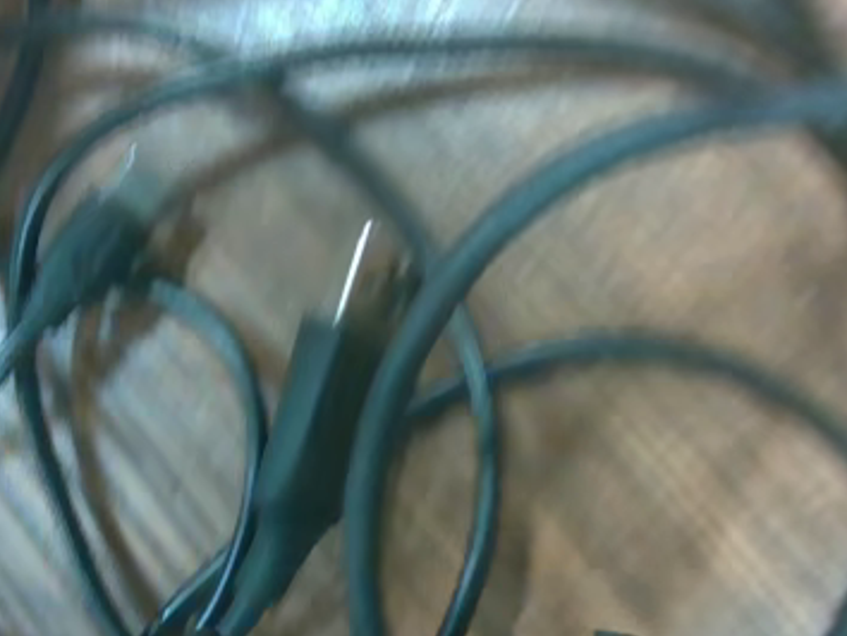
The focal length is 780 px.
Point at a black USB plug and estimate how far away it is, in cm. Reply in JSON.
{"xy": [338, 347], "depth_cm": 10.0}
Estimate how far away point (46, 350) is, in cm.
12.3
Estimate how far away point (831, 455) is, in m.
0.100
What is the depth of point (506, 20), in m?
0.106
